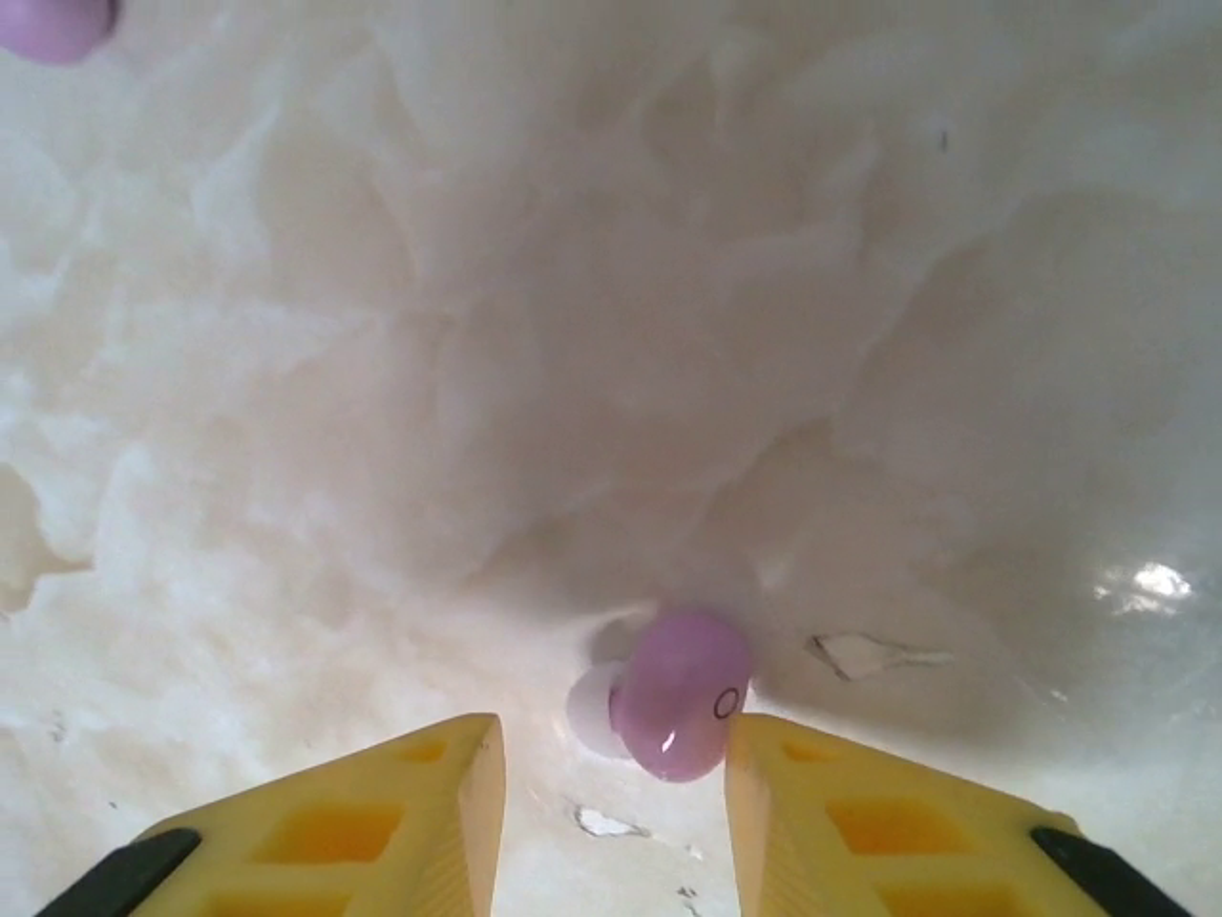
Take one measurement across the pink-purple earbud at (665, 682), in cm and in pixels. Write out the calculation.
Actual span ~ 2.2 cm
Opposite edges: (633, 756), (697, 609)
Apparent span = sqrt((697 - 633)**2 + (756 - 609)**2) = 160 px
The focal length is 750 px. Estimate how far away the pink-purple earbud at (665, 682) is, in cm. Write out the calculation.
Distance from the camera = focal length * actual span / apparent span = 750 * 2.2 / 160 = 10.3 cm
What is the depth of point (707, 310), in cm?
8.6
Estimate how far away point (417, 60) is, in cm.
8.8
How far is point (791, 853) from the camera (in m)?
0.064
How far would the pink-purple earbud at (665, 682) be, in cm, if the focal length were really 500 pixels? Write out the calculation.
Distance from the camera = focal length * actual span / apparent span = 500 * 2.2 / 160 = 6.9 cm
